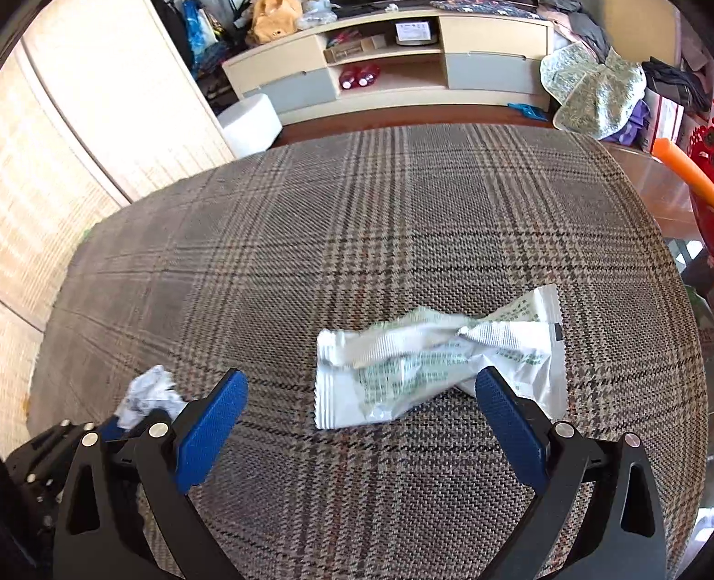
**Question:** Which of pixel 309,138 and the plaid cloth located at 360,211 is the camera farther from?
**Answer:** pixel 309,138

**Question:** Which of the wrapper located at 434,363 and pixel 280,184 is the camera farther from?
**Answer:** pixel 280,184

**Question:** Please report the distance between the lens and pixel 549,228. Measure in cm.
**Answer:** 16.3 cm

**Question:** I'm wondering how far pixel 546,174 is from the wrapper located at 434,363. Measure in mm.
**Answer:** 201 mm

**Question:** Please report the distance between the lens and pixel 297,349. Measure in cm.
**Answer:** 16.5 cm

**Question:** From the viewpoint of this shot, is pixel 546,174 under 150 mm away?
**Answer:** no

